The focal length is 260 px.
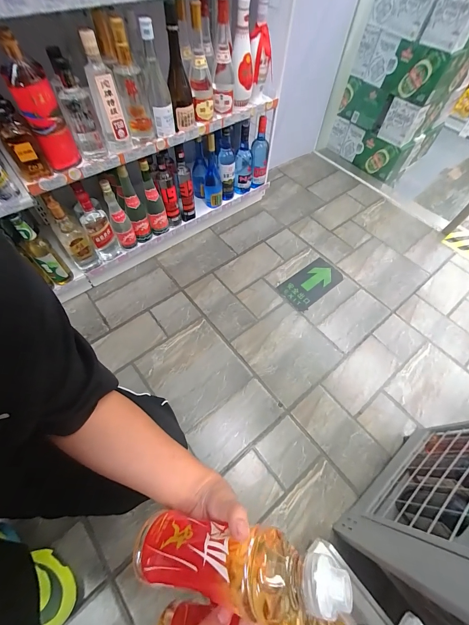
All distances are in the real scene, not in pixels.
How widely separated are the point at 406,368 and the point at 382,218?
0.79 meters

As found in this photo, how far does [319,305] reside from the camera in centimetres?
105.1

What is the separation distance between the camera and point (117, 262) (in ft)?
3.35

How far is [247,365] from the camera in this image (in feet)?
2.98

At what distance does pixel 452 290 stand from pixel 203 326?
106.2cm

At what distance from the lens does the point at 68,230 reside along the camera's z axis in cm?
82.4

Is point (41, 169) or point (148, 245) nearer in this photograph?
point (41, 169)

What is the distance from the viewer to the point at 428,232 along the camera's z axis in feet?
4.28

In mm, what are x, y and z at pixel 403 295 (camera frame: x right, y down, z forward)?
(699, -70, 1095)

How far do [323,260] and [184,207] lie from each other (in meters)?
0.64

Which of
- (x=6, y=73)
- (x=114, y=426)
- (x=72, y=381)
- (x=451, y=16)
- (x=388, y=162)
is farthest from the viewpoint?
(x=388, y=162)

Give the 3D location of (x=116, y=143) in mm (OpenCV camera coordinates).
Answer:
(-345, -496, 772)

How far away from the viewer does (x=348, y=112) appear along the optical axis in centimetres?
145.2

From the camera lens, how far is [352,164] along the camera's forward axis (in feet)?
5.26

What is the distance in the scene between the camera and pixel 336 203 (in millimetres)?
1378

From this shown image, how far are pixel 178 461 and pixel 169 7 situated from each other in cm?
99.3

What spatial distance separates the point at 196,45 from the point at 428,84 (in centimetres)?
108.7

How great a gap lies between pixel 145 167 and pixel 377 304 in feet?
3.28

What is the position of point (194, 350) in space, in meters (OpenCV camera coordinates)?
(-0.141, 0.135, 0.934)

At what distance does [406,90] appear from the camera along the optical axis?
4.096ft

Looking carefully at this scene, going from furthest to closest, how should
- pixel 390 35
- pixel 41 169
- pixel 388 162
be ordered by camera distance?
1. pixel 388 162
2. pixel 390 35
3. pixel 41 169

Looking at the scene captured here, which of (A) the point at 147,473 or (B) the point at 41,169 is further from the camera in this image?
(B) the point at 41,169
